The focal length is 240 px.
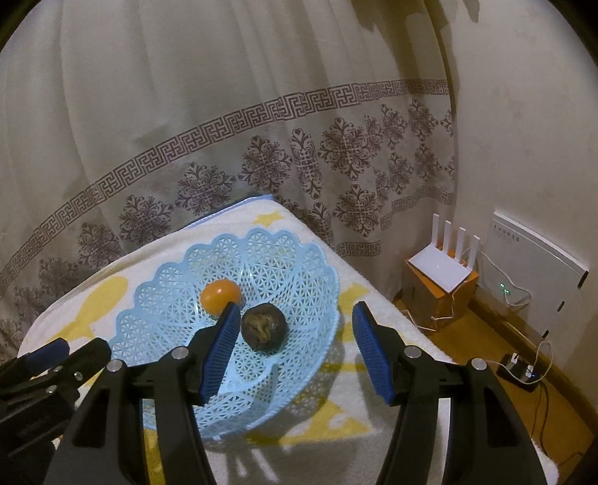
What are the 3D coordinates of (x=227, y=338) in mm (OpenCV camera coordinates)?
(-31, 43, 95)

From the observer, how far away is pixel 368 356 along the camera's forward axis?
9.0cm

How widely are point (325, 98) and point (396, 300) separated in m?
0.86

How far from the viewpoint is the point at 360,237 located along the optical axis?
610 mm

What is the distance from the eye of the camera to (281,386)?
141 millimetres

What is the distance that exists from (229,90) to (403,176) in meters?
0.60

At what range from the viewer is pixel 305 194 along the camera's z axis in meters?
0.49

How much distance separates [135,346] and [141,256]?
274 millimetres

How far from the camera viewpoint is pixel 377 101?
1.752 ft

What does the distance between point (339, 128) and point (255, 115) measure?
0.609ft

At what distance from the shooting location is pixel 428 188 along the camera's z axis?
30.89 inches

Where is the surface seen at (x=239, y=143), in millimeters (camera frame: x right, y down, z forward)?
(-130, -218, 472)

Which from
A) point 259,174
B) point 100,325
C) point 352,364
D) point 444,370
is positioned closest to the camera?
point 444,370

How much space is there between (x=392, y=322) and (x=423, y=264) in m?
0.75

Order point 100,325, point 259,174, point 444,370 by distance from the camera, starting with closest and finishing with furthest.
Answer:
point 444,370 < point 100,325 < point 259,174

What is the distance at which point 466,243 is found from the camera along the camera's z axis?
73.2 centimetres

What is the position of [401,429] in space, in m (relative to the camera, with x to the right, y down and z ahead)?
(0.027, 0.049, 0.043)

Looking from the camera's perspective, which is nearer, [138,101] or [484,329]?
[138,101]

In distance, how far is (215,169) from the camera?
1.566ft

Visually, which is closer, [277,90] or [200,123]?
[277,90]

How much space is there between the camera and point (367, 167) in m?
0.51

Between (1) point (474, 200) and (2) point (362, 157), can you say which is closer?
(2) point (362, 157)

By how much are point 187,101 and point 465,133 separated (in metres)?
0.80
